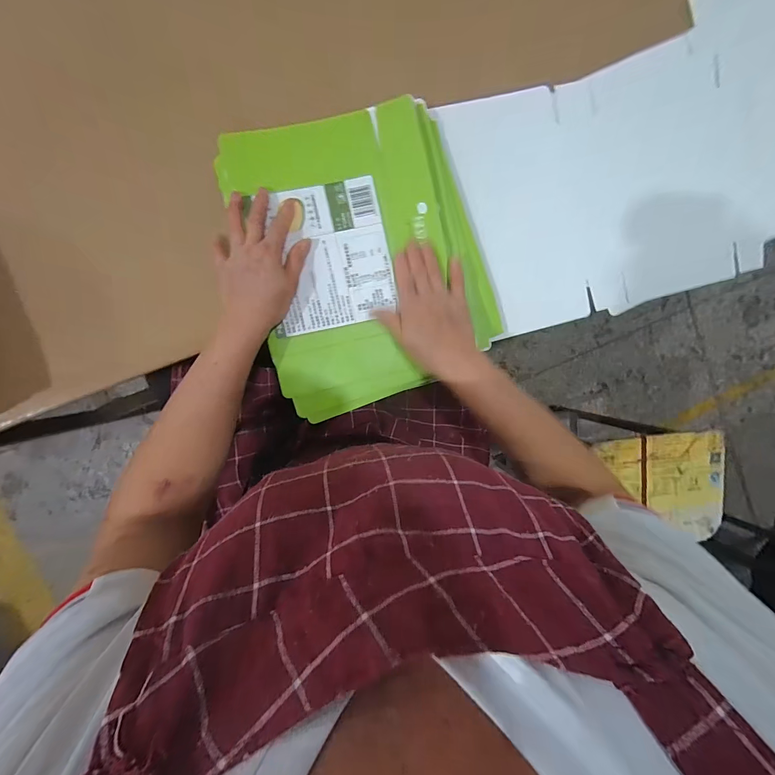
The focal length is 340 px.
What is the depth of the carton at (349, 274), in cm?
39.0
